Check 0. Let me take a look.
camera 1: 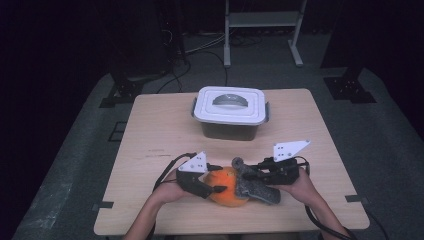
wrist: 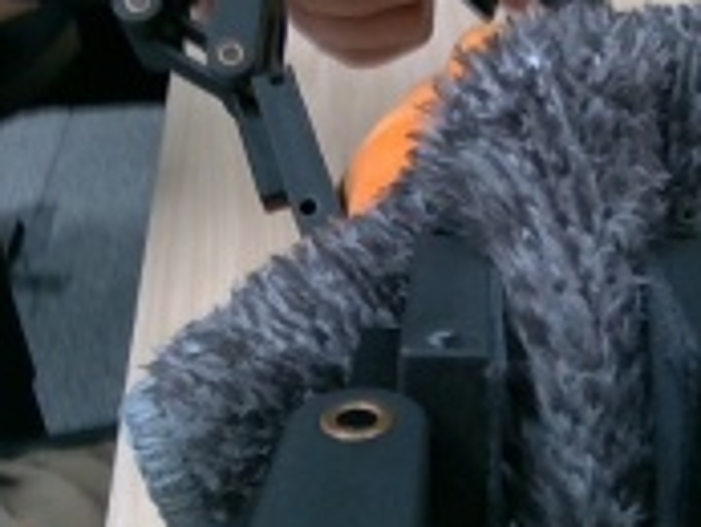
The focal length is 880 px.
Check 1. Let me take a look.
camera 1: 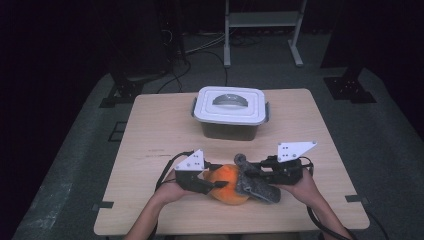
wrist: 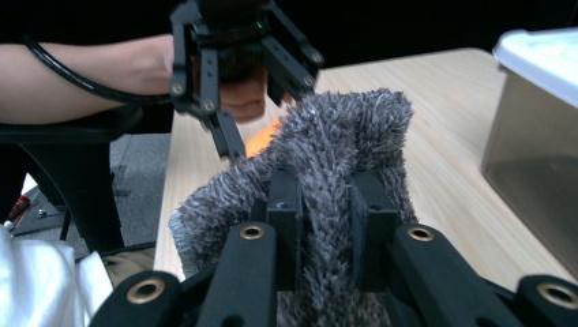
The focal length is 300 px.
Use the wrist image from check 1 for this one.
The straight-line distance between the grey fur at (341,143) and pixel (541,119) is 23.5 centimeters.
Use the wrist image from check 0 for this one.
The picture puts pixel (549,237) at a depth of 7.8 centimeters.
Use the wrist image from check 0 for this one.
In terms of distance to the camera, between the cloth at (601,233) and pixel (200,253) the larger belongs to pixel (200,253).
